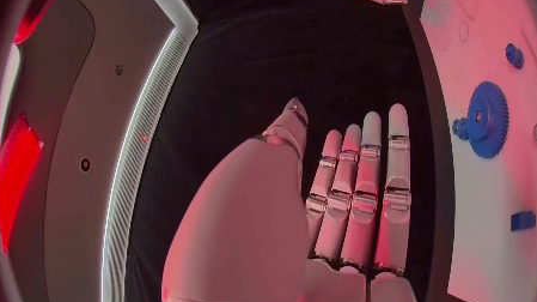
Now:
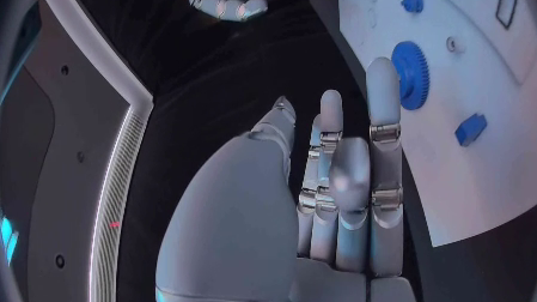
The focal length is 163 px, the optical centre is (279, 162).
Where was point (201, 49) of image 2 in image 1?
out of view
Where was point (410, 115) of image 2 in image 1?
[477, 160]
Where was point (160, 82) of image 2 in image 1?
[209, 8]
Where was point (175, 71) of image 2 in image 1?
[226, 0]
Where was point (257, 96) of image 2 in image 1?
[310, 50]
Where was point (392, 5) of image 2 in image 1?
[491, 39]
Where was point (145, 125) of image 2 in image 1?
[187, 48]
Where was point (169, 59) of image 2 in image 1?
out of view
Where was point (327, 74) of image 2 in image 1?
[387, 56]
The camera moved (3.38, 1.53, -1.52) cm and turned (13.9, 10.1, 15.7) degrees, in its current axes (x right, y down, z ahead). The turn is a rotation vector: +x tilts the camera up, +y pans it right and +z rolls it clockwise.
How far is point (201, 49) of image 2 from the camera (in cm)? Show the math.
In image 1: out of view, so can't triangulate
Depth by eye ~ 122.2 cm
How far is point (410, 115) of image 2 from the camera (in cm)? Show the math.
In image 1: (477, 160)
Lens distortion: too large to triangulate
Depth by eye ~ 16.1 cm
